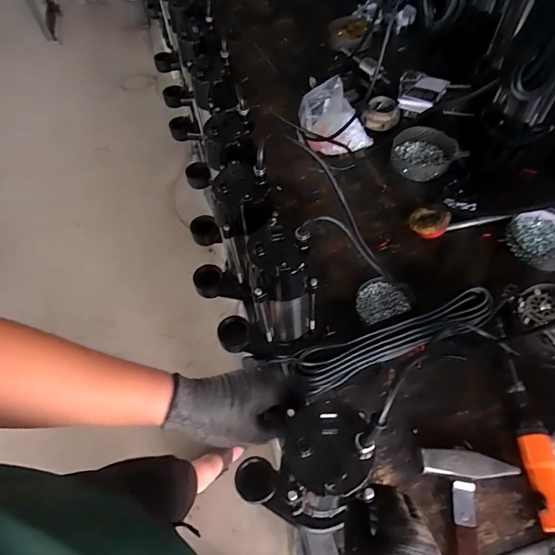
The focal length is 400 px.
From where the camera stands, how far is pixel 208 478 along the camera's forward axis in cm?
121.8

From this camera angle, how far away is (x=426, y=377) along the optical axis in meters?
0.653

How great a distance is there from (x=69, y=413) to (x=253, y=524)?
1069 millimetres

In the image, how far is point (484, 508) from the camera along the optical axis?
549 mm

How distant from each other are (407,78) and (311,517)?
1.013 meters

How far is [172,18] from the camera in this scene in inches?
36.16

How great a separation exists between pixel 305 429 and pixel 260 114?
81.6cm

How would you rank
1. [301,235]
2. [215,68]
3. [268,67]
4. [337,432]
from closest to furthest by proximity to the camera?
[337,432]
[301,235]
[215,68]
[268,67]

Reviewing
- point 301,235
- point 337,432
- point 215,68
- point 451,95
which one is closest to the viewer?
point 337,432

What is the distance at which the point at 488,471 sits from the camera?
543 mm

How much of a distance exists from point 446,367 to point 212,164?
519mm

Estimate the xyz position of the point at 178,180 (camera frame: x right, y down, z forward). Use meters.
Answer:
(-0.522, -0.513, 2.118)

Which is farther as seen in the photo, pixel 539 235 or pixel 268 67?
pixel 268 67

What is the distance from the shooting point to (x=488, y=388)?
2.080 feet

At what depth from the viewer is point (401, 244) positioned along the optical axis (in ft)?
2.613

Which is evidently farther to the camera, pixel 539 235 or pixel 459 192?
pixel 459 192

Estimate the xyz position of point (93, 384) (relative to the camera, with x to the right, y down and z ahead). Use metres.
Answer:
(-0.174, 0.101, 0.379)

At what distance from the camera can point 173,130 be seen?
3.134 ft

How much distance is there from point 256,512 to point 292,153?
1066 millimetres

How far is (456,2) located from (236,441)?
2.140 ft

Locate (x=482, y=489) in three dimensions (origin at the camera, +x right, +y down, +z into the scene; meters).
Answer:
(0.287, 0.297, 0.562)

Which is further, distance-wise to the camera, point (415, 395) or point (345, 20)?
point (345, 20)

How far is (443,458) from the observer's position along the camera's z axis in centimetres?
55.2
